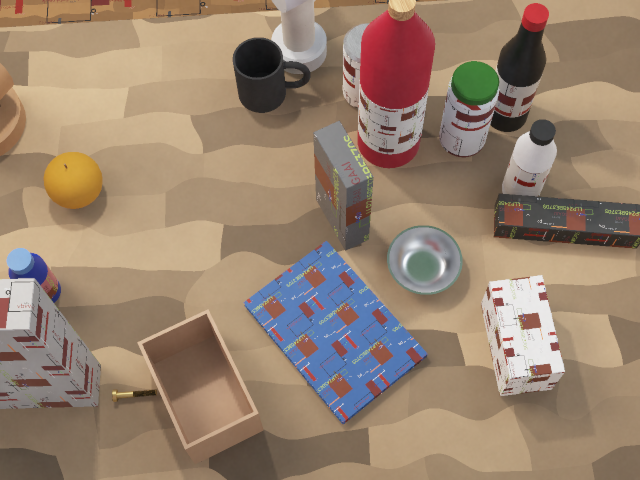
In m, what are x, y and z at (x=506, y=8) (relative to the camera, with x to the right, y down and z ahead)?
(0.279, -0.347, 1.457)

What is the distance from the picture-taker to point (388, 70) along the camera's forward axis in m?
1.137

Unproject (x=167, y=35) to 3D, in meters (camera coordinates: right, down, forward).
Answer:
(-0.227, -0.304, 1.447)

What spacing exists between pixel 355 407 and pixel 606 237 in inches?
15.68

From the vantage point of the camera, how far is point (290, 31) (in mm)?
1348

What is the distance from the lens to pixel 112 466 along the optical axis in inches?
46.79

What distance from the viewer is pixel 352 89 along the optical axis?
1.348 m

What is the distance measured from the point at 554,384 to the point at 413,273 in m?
0.229

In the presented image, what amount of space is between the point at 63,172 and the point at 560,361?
0.675 m

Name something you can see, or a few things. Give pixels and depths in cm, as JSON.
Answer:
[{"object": "jar", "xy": [469, 108], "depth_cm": 123.6}, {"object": "bowl", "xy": [424, 259], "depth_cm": 128.9}]

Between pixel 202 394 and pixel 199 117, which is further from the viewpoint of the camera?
pixel 199 117

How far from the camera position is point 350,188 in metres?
1.137

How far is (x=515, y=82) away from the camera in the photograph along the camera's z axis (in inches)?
49.53

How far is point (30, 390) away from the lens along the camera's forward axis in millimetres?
1145

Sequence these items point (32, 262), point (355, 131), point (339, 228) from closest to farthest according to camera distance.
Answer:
1. point (32, 262)
2. point (339, 228)
3. point (355, 131)

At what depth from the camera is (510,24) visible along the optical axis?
144.5 centimetres

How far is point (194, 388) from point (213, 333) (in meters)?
0.074

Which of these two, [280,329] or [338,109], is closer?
[280,329]
